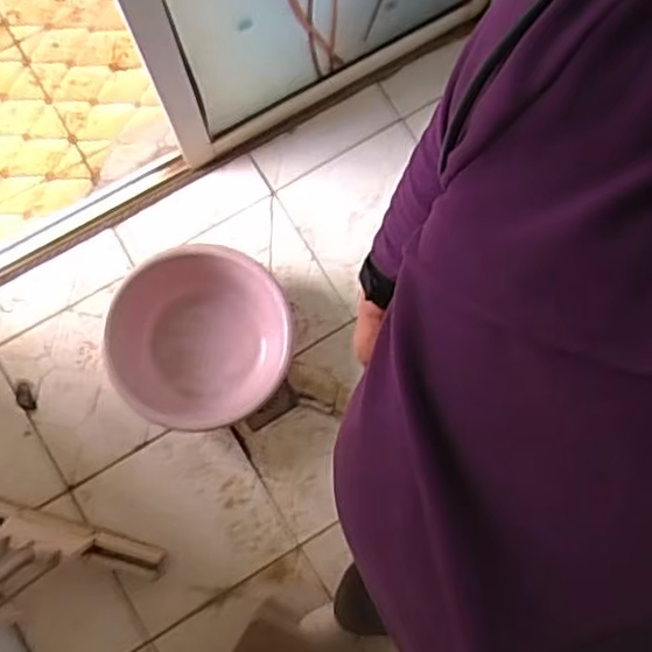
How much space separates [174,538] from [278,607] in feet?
0.733

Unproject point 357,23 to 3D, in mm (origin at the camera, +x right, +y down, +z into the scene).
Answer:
(58, -555, 1372)

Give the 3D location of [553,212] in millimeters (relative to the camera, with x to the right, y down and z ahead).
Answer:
(72, -36, 236)

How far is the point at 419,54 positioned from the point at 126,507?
1.070 m

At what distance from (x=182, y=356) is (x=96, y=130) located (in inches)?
20.68

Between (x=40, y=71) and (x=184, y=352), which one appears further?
(x=40, y=71)

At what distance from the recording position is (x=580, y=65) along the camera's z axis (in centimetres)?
21.8

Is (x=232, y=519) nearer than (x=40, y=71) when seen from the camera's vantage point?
Yes

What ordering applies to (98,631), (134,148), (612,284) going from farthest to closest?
(134,148)
(98,631)
(612,284)

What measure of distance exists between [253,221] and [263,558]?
643 mm

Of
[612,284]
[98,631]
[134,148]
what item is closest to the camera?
[612,284]

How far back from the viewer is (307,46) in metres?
1.334

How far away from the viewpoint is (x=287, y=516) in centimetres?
137.7

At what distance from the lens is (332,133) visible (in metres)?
1.518

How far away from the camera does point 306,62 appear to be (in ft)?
4.563

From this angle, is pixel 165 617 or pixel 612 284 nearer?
pixel 612 284

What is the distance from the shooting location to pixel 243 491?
4.542 ft

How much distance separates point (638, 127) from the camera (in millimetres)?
212

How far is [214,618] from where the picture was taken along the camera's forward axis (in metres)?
1.334

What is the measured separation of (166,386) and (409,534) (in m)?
1.098

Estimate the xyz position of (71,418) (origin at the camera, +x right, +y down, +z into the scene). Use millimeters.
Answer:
(-476, 172, 1412)

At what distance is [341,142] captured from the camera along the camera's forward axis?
1.520 metres

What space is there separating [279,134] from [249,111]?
0.336 ft
